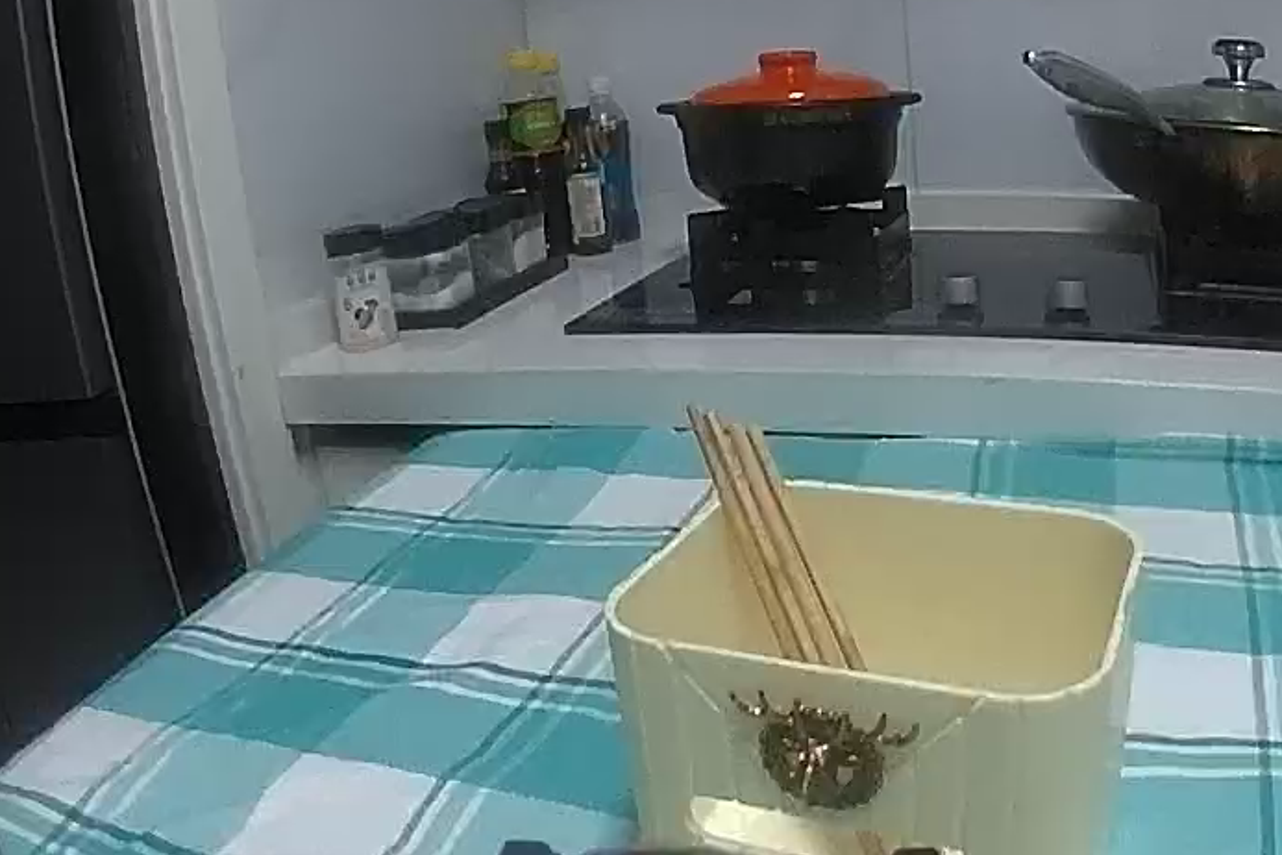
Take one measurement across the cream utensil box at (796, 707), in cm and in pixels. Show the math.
Actual size ≈ 15.6 cm
Edges: (618, 684), (1120, 750)
Size in the image = √((1120 - 618)² + (750 - 684)²) = 506 px
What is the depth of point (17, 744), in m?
1.306
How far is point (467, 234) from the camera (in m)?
1.047
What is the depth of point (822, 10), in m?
1.200
